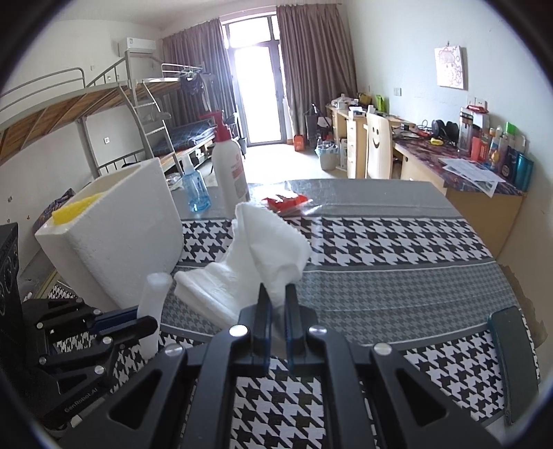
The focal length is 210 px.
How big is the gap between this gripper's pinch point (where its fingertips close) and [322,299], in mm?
118

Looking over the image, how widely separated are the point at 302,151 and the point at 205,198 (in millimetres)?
3022

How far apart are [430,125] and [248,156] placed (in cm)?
269.5

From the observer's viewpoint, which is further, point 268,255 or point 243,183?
point 243,183

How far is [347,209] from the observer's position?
37.1 centimetres

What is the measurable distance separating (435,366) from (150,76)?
4321 mm

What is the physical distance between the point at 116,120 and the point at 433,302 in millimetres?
3424

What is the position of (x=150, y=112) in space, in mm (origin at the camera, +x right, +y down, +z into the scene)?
(-1235, -1203, 1542)

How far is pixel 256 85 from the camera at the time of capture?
299.3 cm

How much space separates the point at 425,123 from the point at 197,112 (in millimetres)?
3514

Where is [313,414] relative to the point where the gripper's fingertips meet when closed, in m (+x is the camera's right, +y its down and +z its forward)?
(0.030, 0.118, 0.002)

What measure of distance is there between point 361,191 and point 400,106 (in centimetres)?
182.4

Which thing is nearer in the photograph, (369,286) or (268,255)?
(268,255)

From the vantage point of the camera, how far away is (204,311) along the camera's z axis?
114 millimetres

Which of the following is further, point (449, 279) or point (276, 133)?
point (276, 133)

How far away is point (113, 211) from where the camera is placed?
0.578 feet

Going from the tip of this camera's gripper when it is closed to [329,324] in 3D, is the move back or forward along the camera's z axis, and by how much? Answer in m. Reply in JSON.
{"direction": "forward", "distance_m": 0.075}

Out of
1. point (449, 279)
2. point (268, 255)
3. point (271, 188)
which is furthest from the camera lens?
point (271, 188)

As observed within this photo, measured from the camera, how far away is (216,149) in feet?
1.026

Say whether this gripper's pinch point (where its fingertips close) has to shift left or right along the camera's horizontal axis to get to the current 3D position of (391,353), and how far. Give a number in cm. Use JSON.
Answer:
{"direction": "right", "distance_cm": 3.9}

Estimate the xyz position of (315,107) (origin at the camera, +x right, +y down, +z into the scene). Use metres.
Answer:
(0.554, -1.819, 2.599)

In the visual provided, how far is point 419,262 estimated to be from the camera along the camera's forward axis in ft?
0.810

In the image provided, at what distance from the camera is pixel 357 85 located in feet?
8.355

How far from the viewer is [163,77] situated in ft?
5.501

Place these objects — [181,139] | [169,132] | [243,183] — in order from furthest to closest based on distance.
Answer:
[169,132] → [181,139] → [243,183]

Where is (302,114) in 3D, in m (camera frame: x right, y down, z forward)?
(0.414, -1.983, 3.048)

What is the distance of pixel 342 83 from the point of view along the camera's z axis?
266.9 centimetres
